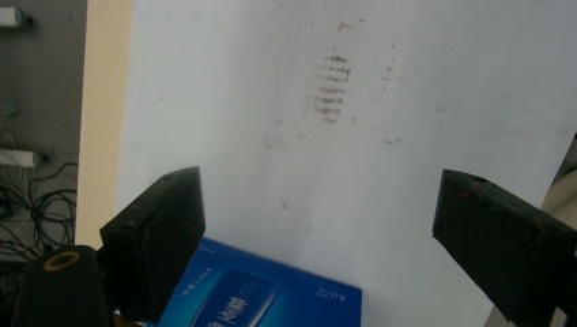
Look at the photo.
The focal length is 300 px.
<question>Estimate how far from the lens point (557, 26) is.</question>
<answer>10.7 inches</answer>
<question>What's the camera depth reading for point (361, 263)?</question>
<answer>13.8 inches</answer>
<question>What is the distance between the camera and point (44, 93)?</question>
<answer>50.3 inches</answer>
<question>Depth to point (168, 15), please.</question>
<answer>13.8 inches</answer>
